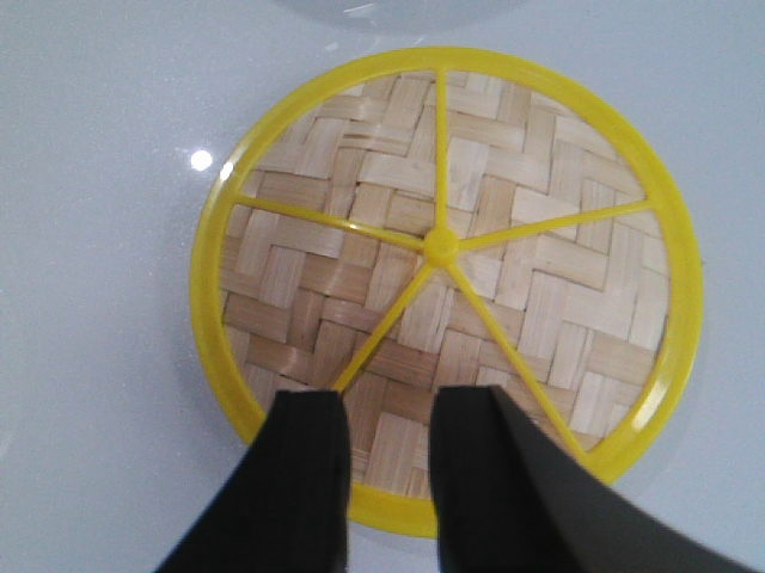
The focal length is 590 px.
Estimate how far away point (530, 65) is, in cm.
27.8
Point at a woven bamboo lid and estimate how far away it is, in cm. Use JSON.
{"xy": [426, 226], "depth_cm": 23.8}
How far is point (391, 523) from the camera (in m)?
0.230
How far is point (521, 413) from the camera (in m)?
0.104
